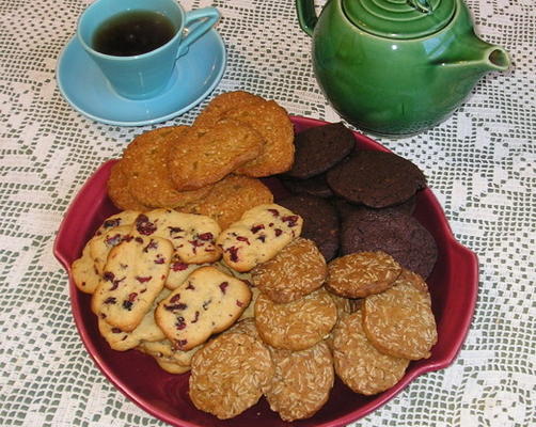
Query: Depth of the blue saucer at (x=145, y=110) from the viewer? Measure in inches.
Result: 34.1 inches from the camera.
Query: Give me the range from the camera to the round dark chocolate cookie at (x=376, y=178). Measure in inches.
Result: 30.0 inches, roughly.
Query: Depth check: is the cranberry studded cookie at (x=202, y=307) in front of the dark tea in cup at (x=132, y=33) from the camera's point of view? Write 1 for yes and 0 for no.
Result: 1
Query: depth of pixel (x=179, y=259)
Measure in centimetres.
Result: 72.6 centimetres or so.
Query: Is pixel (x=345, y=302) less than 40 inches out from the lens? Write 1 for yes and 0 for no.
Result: 1
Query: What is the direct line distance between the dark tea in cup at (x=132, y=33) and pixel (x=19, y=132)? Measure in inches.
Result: My estimate is 5.6 inches.
